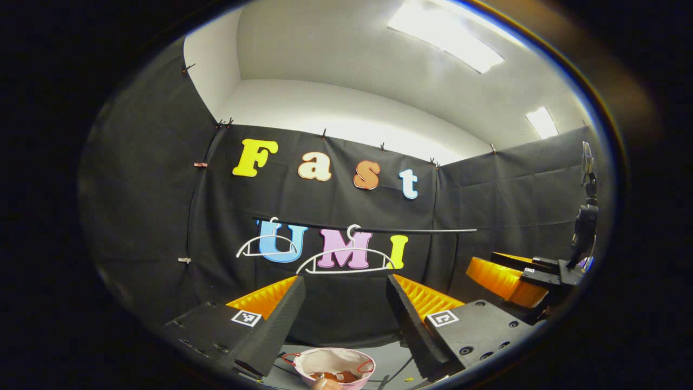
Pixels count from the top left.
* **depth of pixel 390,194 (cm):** 129.1
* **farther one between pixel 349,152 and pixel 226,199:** pixel 349,152
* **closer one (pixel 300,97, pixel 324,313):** pixel 324,313
